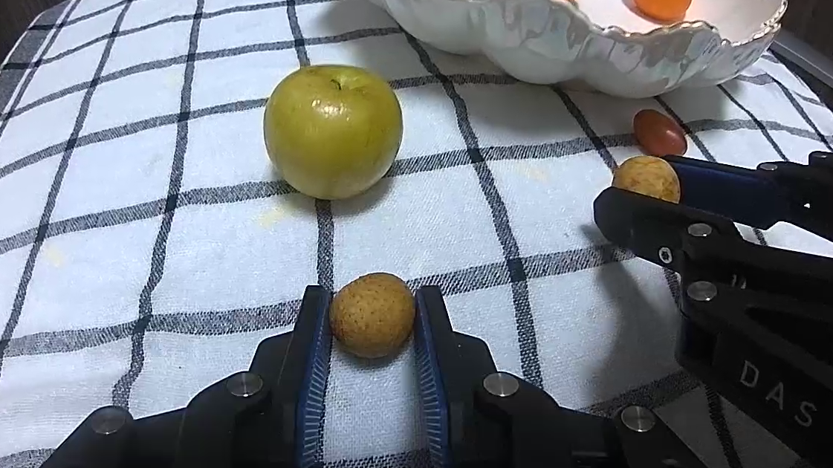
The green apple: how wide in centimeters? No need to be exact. approx. 5cm
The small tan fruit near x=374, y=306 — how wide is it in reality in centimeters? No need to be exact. approx. 2cm
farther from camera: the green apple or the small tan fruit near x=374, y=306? the green apple
